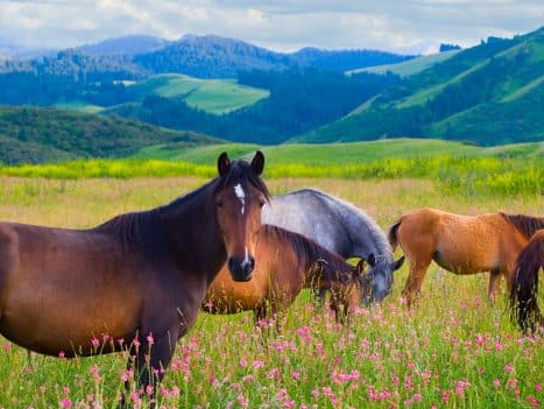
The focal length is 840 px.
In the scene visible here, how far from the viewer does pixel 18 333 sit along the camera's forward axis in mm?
5480

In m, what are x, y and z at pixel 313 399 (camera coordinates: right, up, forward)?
(0.29, -1.32, 5.67)

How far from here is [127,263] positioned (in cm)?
581

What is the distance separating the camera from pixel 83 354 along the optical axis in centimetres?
586

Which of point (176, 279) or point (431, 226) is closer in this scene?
point (176, 279)

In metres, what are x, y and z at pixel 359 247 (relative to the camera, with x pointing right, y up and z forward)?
(1.06, -0.52, 10.12)

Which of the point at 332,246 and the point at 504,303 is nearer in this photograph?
the point at 504,303

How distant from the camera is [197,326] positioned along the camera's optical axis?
27.4ft

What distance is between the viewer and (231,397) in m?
5.28

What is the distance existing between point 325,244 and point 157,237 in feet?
14.7

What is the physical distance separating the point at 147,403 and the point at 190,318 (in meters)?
1.27

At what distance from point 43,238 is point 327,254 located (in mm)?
3445

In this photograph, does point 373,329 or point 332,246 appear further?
point 332,246

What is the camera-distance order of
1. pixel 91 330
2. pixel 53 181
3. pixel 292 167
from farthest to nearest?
pixel 292 167 → pixel 53 181 → pixel 91 330

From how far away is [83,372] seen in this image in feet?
21.7

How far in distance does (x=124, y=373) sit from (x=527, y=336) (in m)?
3.77

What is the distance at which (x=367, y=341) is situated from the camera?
243 inches

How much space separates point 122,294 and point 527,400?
2.82m

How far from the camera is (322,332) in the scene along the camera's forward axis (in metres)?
7.38

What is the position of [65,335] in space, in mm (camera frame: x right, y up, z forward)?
(-1347, -856, 5564)

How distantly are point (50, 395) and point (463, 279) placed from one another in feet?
25.3

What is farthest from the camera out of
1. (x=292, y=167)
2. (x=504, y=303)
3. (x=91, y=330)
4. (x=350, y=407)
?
(x=292, y=167)

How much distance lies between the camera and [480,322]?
8.08 m
